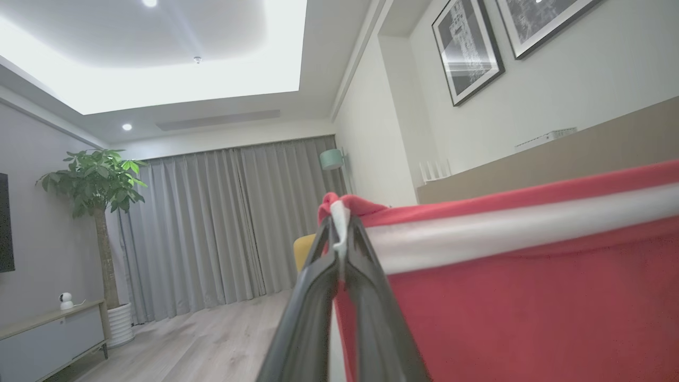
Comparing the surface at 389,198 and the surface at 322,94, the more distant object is the surface at 322,94.
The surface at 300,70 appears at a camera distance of 2.71 m.
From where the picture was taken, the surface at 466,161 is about 1.78 m away.
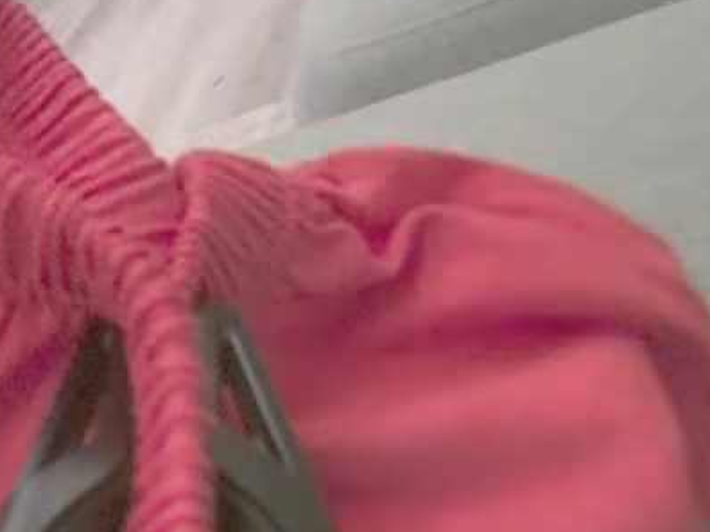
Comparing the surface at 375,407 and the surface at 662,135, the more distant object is the surface at 662,135.
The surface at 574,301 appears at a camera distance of 0.13 m.
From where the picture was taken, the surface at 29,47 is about 0.12 m away.
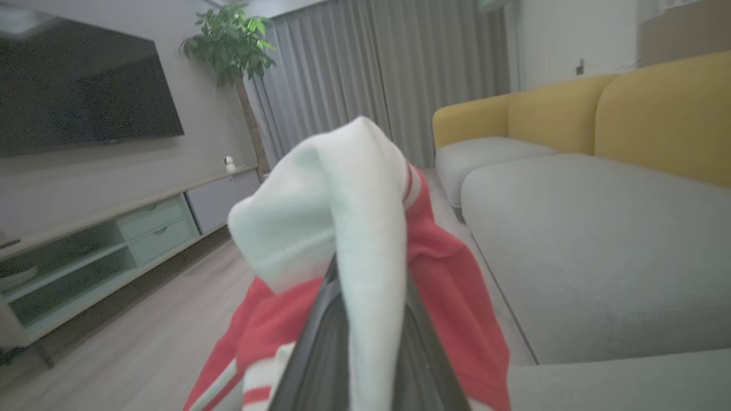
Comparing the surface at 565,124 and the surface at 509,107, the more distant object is the surface at 509,107.
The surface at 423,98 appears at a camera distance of 3.23 m.
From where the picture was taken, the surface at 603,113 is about 1.18 m away.
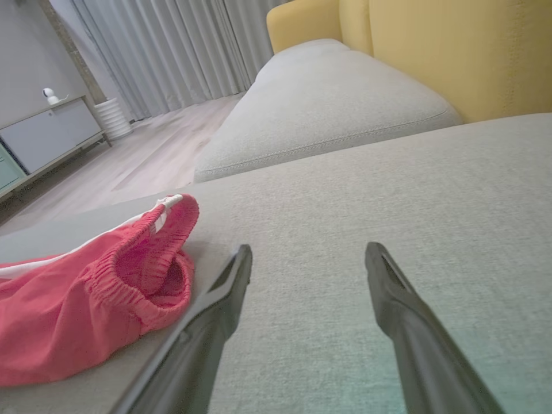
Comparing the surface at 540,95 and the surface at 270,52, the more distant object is the surface at 270,52.
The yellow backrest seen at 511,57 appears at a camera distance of 0.41 m.
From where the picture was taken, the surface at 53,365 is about 0.17 m away.
